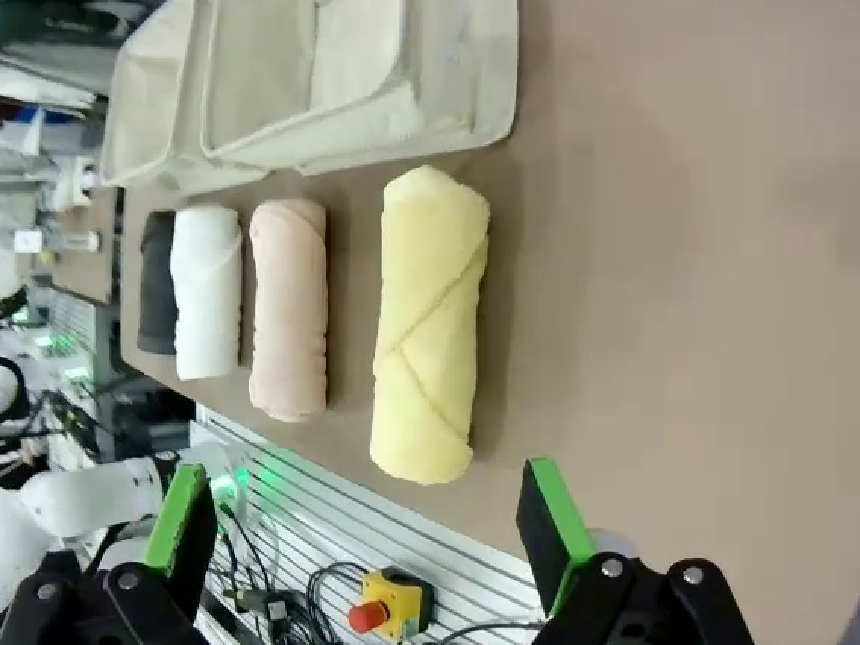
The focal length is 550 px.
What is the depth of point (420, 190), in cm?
36.2
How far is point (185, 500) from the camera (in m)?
0.116
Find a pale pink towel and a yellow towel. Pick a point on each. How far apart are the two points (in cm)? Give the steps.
Pale pink towel: pixel (288, 380), depth: about 51.4 cm
Yellow towel: pixel (433, 219), depth: about 36.3 cm
Gap across the image: about 17.1 cm
Depth gap = 51.4 - 36.3 = 15.1 cm
Total distance = sqrt(gap across the image^2 + depth gap^2) = sqrt(17.1^2 + 15.1^2) = 22.8 cm
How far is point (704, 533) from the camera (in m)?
0.291
